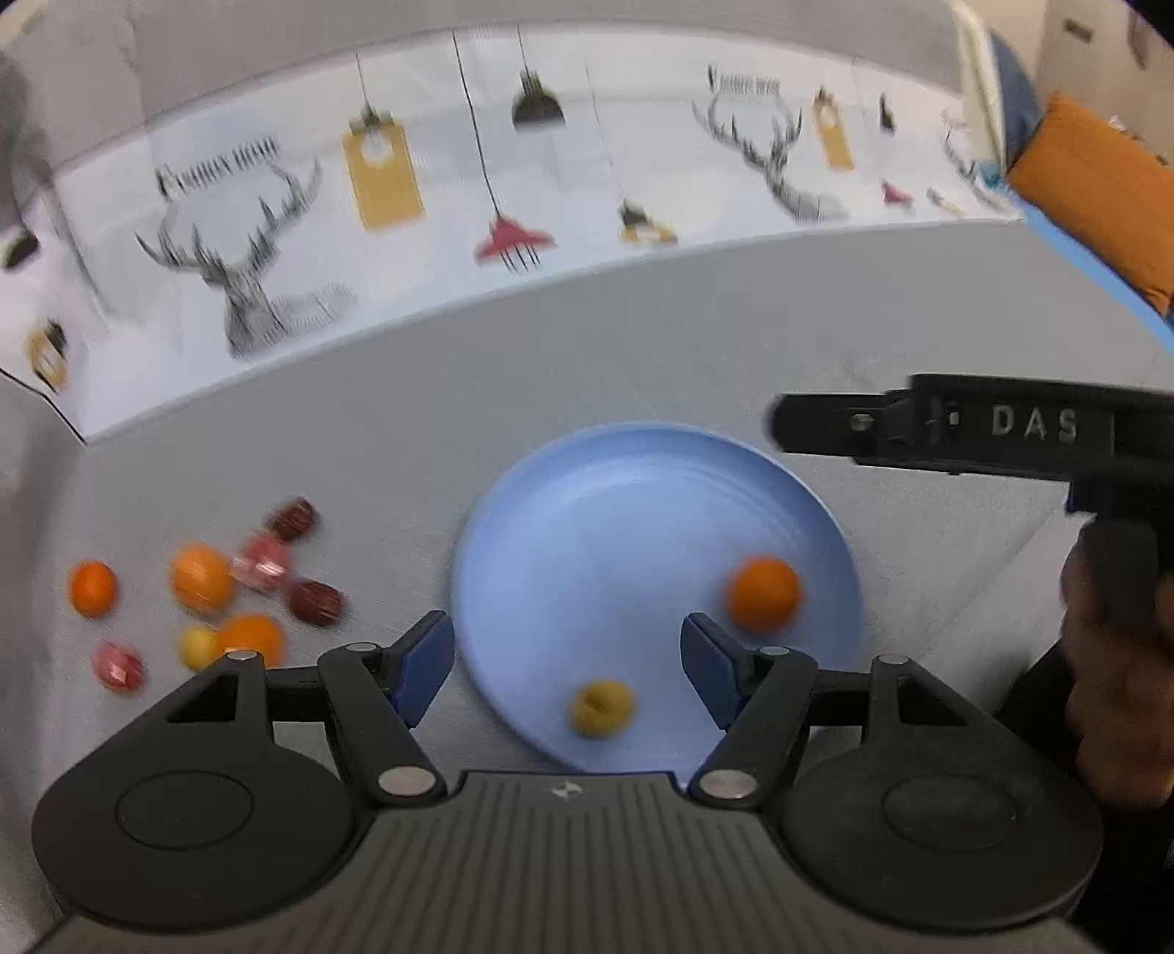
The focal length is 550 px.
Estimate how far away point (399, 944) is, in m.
0.035
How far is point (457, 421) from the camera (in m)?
0.354
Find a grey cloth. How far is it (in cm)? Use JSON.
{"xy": [660, 346], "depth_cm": 40.6}
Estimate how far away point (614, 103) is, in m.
0.490
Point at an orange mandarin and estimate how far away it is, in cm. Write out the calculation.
Position in the image: (763, 595)
Edges: (748, 632), (778, 558)
Size in the image = sqrt((778 - 748)**2 + (632 - 558)**2) = 80 px
Physical size ~ 3.9 cm
Depth = focal length * physical size / size in the image = 550 * 3.9 / 80 = 26.8 cm
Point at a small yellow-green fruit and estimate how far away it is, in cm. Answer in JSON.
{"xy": [602, 706], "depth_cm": 22.4}
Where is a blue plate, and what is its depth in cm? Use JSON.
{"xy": [587, 500], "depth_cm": 30.6}
